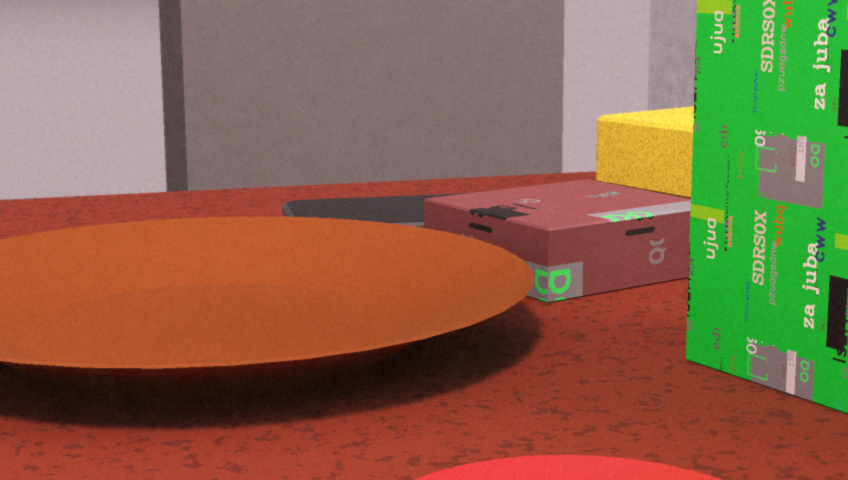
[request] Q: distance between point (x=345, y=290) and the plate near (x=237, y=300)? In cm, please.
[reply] 3.8 cm
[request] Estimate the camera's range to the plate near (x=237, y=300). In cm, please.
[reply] 48.7 cm
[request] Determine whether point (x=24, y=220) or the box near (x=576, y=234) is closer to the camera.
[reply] the box near (x=576, y=234)
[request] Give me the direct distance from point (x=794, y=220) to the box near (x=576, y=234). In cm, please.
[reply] 12.5 cm
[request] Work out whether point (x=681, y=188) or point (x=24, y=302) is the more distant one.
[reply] point (x=681, y=188)
